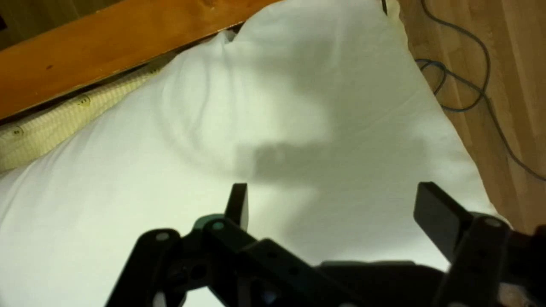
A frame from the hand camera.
- How far into the scene is the point at (129,247), counting from the camera? Measure in millimeters.
- 315 mm, roughly.
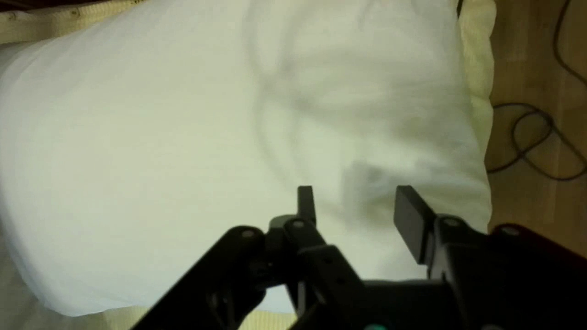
- How far into the scene is the point at (532,93), counting from the camera? Measure in millimeters.
- 1111 mm, roughly.
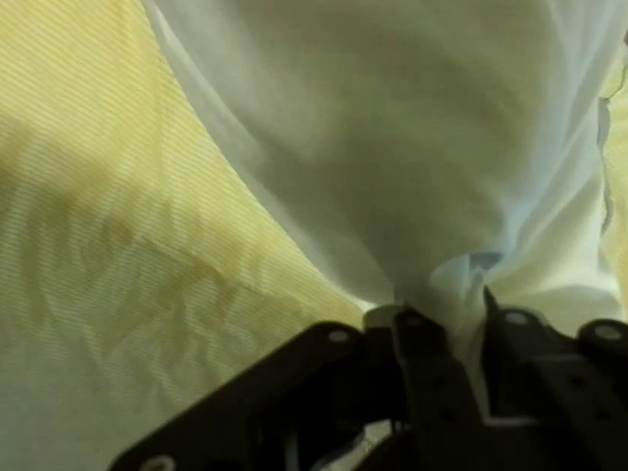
- How far into the scene is the point at (19,439), counting from the camera? Measure in millimeters.
- 1003 mm, roughly.
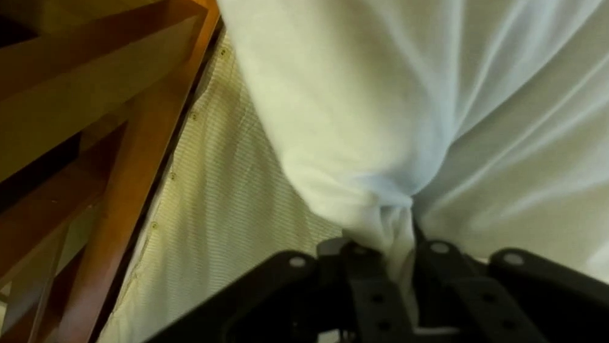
- How far into the scene is the point at (235,130), counting from the camera? Measure in millimeters.
- 758 mm, roughly.
